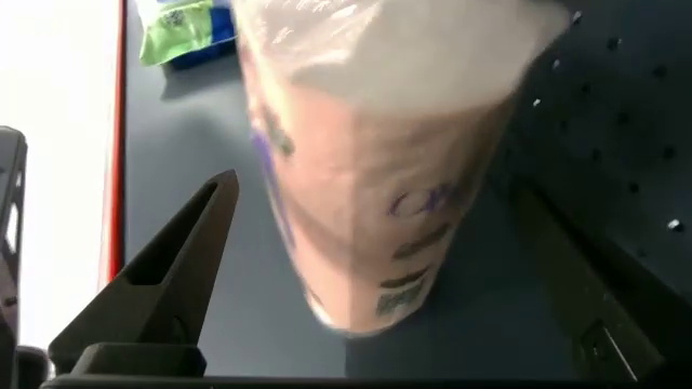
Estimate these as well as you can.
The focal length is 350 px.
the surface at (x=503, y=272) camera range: 0.24 meters
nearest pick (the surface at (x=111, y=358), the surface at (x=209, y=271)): the surface at (x=111, y=358)
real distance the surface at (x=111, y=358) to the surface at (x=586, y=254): 0.10 meters
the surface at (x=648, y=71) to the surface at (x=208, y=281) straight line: 0.20 meters
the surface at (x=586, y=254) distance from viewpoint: 0.09 meters
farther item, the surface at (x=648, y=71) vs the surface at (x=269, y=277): the surface at (x=269, y=277)
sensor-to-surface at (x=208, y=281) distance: 0.10 meters
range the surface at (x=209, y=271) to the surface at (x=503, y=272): 0.20 meters
